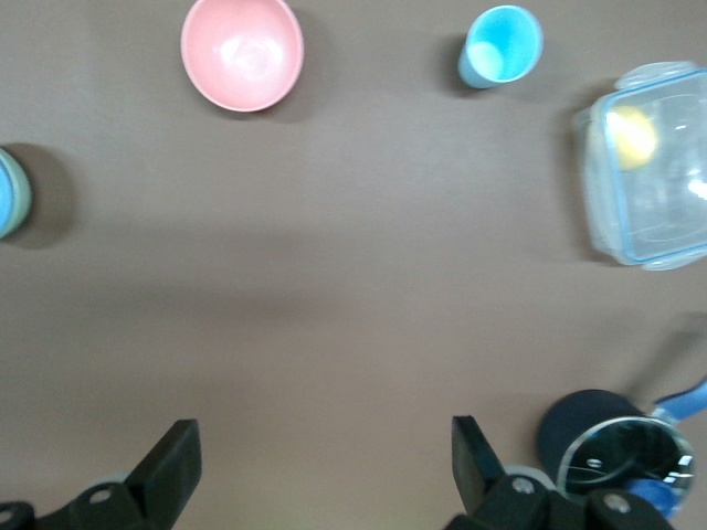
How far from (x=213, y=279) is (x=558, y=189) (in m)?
0.47

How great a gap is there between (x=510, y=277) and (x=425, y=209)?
150mm

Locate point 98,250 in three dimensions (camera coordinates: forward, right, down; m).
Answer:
(0.573, -0.348, -0.022)

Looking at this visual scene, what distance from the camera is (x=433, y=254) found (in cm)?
57.2

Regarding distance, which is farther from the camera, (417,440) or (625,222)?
(417,440)

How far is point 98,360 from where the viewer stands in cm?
60.5

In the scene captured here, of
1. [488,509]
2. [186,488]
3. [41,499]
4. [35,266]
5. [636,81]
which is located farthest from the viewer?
[41,499]

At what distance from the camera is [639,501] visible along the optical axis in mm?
95

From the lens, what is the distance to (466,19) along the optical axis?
1.690ft

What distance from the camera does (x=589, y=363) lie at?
1.985 ft

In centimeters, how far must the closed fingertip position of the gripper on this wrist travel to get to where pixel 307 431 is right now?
50.0

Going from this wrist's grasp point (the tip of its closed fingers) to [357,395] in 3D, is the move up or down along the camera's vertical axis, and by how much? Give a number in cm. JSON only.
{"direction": "down", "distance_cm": 12.6}

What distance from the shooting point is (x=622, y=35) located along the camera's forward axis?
0.52 m

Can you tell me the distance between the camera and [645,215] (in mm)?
519

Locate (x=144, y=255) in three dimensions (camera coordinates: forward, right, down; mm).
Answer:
(574, -286, -15)

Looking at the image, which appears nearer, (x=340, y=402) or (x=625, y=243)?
(x=625, y=243)

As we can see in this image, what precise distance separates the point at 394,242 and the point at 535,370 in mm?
275

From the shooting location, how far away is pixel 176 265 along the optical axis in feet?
1.89

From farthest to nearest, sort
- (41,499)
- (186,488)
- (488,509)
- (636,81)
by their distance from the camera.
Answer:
(41,499)
(636,81)
(186,488)
(488,509)

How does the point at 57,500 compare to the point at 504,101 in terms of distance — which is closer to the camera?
the point at 504,101

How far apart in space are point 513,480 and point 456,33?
539 mm

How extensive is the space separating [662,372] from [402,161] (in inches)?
18.88

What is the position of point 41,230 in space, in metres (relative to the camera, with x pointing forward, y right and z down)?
(0.568, -0.423, -0.049)

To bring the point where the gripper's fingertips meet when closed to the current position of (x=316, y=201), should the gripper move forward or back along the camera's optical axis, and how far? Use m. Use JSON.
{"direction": "forward", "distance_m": 0.394}

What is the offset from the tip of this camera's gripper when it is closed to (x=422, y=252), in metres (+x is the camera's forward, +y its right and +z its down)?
(0.408, 0.099, -0.079)

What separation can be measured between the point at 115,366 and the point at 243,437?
0.21 m

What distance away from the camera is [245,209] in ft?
1.84
